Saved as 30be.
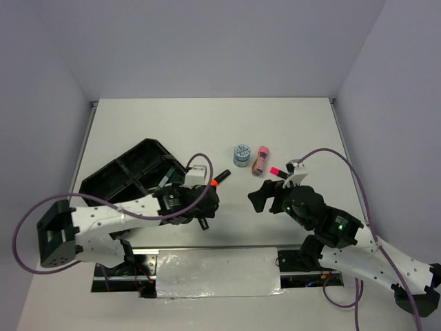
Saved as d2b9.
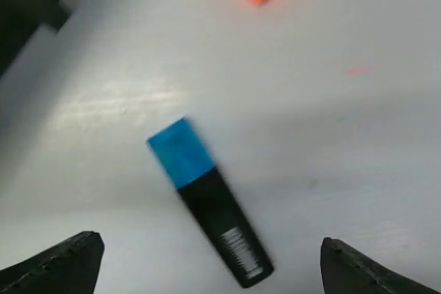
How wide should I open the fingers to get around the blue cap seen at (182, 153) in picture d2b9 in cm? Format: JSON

{"value_cm": 2.5}

